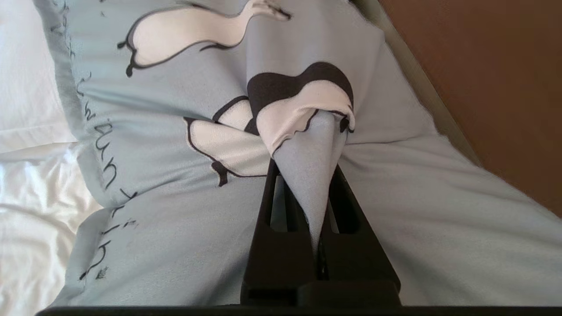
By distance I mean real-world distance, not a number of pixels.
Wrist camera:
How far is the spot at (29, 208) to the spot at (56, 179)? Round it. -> 7 centimeters.
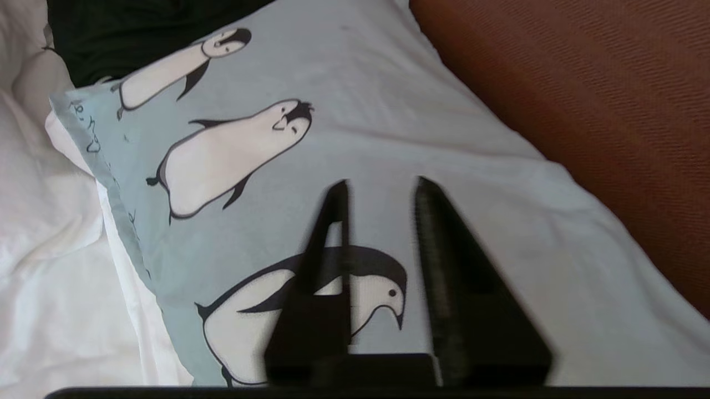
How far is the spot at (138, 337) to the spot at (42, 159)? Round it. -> 28 centimeters.
